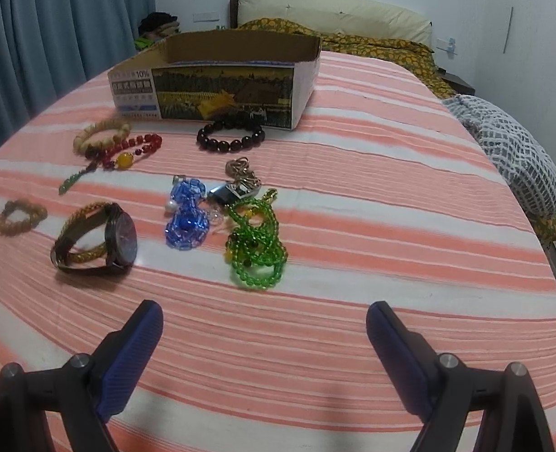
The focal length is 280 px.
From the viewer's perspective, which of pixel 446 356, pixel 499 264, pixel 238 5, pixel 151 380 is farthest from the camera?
pixel 238 5

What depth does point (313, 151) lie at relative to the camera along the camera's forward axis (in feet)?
0.969

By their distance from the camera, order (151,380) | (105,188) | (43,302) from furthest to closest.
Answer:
(105,188) > (43,302) > (151,380)

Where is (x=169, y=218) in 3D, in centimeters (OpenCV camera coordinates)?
(-9.1, -0.6, 22.1)

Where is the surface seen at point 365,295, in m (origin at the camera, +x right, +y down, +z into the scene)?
(0.059, 0.047, 0.178)

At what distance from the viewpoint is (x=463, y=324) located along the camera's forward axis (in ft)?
0.525

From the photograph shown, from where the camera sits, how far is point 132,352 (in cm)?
7.9

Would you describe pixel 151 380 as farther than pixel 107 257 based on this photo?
No

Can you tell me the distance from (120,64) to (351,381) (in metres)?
0.487

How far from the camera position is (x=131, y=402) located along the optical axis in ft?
0.390

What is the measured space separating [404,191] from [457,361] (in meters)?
0.214

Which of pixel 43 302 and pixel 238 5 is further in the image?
pixel 238 5

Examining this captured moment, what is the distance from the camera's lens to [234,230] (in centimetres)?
20.2

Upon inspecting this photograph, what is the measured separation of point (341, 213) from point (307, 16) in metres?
2.281

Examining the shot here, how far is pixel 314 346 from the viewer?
0.504 ft

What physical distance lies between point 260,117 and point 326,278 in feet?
0.731

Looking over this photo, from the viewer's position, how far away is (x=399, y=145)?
0.317 m

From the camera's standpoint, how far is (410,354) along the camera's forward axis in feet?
0.249

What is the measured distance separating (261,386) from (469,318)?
15.4cm

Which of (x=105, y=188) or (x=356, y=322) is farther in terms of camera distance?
(x=105, y=188)

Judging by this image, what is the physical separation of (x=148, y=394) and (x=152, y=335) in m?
0.065

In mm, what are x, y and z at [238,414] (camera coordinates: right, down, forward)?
(-20, 101, 124)

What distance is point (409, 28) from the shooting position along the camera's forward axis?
1706 mm
